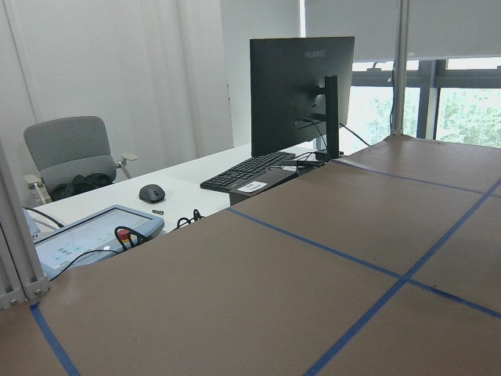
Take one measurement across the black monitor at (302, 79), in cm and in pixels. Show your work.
Actual span ≈ 30.4 cm
Opposite edges: (302, 37), (302, 142)
Apparent span = 142 − 37 = 105 px
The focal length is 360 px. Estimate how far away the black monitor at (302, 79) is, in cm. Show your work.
Depth = focal length × actual span / apparent span = 360 × 30.4 / 105 = 104.2 cm
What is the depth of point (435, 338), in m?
0.412
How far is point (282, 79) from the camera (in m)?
1.018
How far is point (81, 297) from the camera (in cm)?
53.0
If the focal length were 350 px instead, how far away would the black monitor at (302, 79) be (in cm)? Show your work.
Depth = focal length × actual span / apparent span = 350 × 30.4 / 105 = 101.3 cm
